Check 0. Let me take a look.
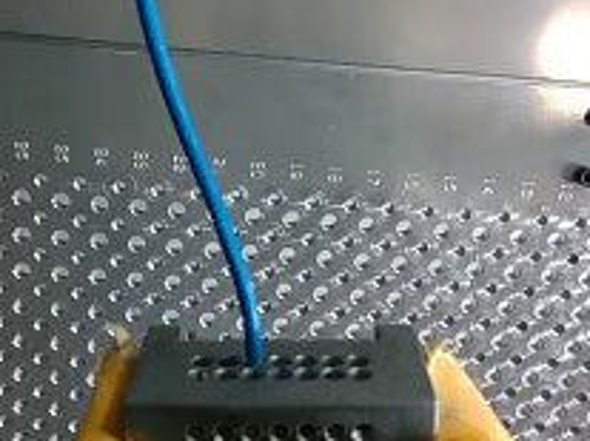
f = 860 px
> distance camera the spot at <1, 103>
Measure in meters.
Approximately 0.427 metres
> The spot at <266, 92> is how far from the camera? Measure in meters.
Approximately 0.430 metres
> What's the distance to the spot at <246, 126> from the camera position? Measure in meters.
Approximately 0.434 metres
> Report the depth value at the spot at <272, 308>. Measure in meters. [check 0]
Approximately 0.462 metres
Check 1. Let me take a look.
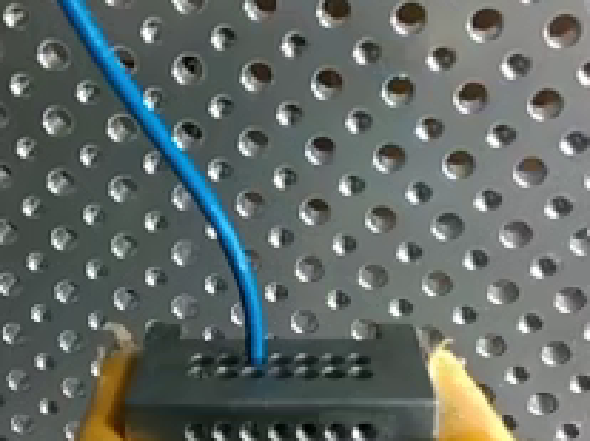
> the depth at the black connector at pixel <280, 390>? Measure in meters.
Approximately 0.121 metres
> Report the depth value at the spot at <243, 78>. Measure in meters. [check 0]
Approximately 0.428 metres
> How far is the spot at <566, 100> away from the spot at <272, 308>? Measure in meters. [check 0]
Approximately 0.184 metres
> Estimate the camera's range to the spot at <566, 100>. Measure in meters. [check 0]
Approximately 0.438 metres
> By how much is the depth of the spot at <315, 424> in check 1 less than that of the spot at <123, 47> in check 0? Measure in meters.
0.304 metres
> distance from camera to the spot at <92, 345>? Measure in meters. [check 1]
Approximately 0.295 metres
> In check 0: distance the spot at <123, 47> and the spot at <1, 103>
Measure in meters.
Approximately 0.068 metres
